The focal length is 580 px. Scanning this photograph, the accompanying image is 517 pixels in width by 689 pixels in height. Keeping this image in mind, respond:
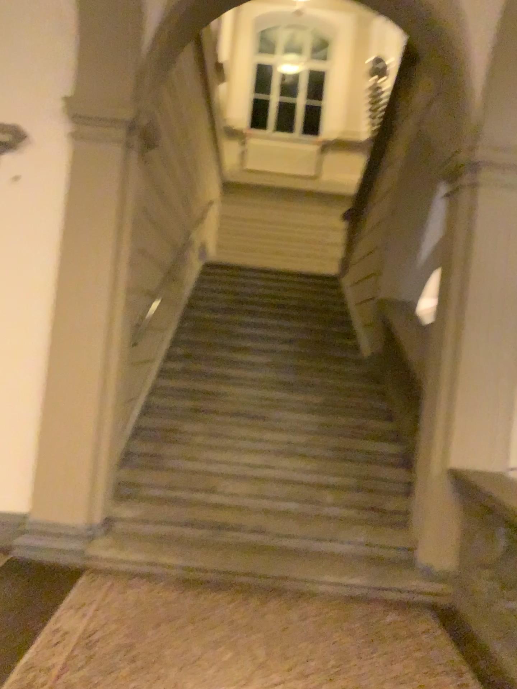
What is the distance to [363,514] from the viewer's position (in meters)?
4.25

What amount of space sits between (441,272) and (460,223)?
13.5 inches

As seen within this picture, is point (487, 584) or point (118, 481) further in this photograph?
point (118, 481)

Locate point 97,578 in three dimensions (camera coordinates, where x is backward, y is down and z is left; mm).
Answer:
(-3543, 1481, 983)

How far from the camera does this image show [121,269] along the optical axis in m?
3.97

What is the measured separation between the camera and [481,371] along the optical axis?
3844mm

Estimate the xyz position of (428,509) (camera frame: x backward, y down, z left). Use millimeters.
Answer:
(-3863, 1147, -1139)

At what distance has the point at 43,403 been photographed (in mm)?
3766

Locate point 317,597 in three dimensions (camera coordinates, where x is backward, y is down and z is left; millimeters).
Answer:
(-3588, 1616, -374)

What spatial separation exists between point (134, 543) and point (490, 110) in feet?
12.2

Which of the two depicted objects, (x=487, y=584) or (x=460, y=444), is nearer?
(x=487, y=584)

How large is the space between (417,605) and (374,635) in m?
0.52

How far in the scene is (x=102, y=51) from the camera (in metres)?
3.73

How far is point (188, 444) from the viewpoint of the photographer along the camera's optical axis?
493 centimetres

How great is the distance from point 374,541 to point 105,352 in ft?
7.41

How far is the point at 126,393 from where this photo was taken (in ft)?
16.2

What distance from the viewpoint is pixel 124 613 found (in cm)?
317

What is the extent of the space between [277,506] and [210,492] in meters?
0.52

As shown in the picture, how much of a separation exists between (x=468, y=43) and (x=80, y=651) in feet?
13.7

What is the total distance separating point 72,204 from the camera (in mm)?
3789

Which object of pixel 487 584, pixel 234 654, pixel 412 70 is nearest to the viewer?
pixel 234 654

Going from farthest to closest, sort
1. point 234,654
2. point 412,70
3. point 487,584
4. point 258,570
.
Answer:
point 412,70, point 258,570, point 487,584, point 234,654

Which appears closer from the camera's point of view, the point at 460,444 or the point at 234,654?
the point at 234,654
